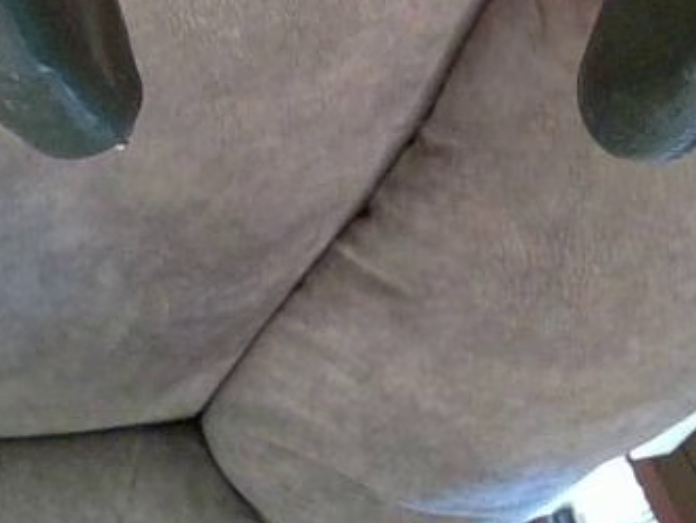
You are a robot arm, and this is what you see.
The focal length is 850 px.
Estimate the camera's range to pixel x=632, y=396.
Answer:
Maybe 51.1 centimeters.
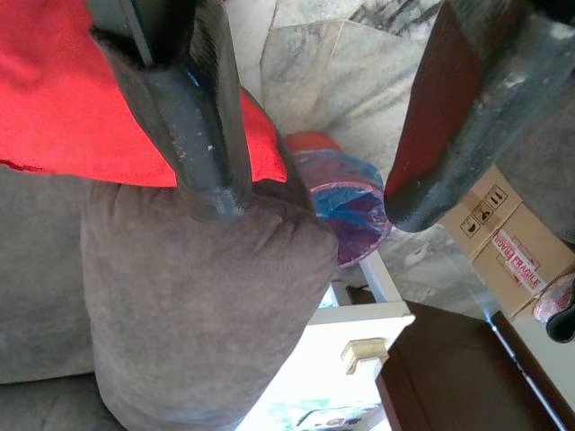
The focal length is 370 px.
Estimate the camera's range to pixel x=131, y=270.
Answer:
Maybe 34.2 centimeters.
